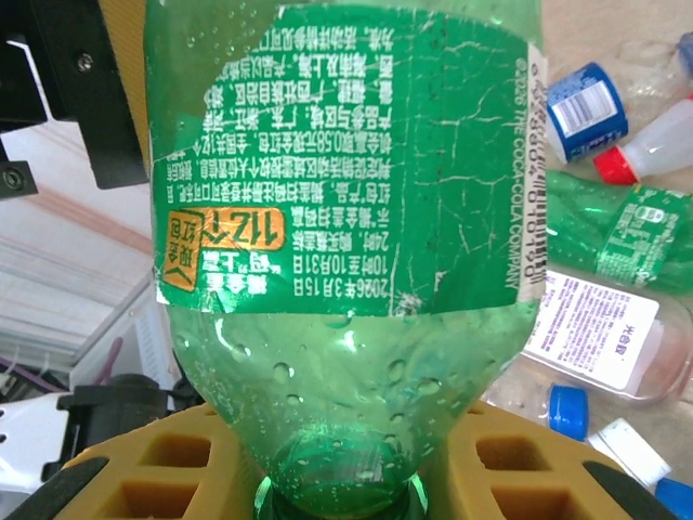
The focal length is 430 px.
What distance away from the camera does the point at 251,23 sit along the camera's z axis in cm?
5.2

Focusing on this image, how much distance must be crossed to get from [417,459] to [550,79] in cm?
39.4

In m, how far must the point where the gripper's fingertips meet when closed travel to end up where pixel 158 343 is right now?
0.53

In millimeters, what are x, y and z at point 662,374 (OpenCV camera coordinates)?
(166, 61, 221)

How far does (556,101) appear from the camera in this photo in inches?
11.47

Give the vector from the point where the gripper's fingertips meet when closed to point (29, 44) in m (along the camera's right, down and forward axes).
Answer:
(-0.083, -0.089, 0.017)

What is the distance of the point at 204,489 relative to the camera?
0.06 m

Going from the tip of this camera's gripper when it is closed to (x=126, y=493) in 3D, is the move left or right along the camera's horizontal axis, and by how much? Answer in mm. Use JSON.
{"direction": "left", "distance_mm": 31}

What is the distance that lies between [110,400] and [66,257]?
0.34 metres

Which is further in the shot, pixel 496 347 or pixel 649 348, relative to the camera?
pixel 649 348

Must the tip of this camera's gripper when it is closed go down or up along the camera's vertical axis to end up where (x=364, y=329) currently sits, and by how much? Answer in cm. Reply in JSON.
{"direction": "up", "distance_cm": 2.4}

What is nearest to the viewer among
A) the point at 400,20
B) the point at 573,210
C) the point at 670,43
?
the point at 400,20

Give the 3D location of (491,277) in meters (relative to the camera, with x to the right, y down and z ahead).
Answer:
(0.021, 0.003, 0.061)

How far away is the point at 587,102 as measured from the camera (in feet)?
0.93

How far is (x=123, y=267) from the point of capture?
2.038ft

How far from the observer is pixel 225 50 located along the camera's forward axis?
53 mm

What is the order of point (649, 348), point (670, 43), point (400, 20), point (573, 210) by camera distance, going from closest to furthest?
1. point (400, 20)
2. point (649, 348)
3. point (573, 210)
4. point (670, 43)

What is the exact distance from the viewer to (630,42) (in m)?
0.34

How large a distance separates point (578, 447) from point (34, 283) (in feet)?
2.24

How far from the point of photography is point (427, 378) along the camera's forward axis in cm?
6.1

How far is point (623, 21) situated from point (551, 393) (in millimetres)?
315

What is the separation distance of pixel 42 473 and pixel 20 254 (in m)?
0.36

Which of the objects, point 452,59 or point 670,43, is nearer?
point 452,59

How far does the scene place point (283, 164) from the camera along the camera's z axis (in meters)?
0.05

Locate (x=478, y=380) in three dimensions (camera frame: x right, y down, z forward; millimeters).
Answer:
(20, 19, 64)

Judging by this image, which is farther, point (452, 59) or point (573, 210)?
point (573, 210)

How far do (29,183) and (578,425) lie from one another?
27.2 cm
